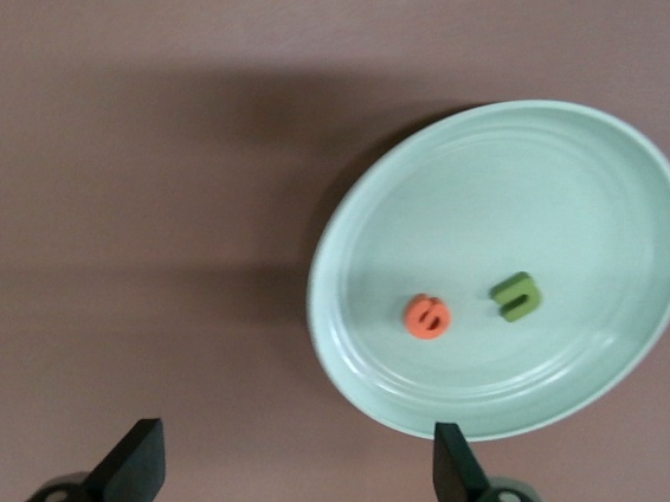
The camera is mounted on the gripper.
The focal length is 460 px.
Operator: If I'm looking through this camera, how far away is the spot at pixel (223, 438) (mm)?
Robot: It's about 299 millimetres away.
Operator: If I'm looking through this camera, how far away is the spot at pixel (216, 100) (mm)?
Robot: It's about 216 millimetres away.
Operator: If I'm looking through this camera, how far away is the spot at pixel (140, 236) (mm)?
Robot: It's about 241 millimetres away.
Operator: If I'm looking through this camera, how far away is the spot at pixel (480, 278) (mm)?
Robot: It's about 258 millimetres away.
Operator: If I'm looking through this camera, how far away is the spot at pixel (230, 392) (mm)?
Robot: It's about 284 millimetres away.
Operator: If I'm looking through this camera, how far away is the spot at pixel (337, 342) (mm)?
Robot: It's about 253 millimetres away.
